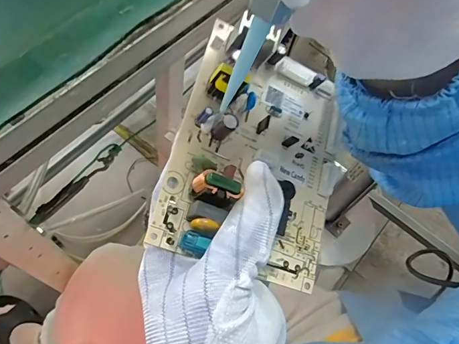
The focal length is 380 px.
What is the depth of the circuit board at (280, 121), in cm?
21.5
